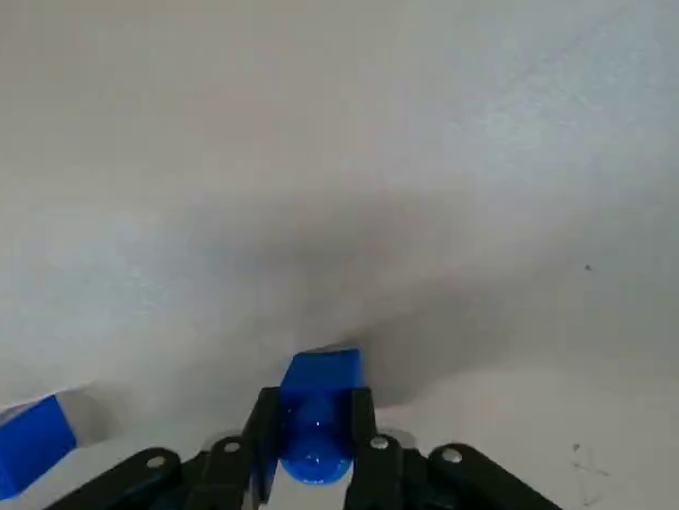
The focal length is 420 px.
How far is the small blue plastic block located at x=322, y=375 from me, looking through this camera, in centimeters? ~16.6 centimetres
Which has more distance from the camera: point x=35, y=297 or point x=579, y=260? point x=35, y=297
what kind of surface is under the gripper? Plain off-white surface with a few marks
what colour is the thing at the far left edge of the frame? Blue
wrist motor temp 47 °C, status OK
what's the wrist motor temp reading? The wrist motor temp is 47 °C.
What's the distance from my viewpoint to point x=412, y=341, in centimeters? ~18.6 centimetres
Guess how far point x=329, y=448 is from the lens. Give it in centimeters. ~13.6 centimetres
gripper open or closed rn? Closed on an object
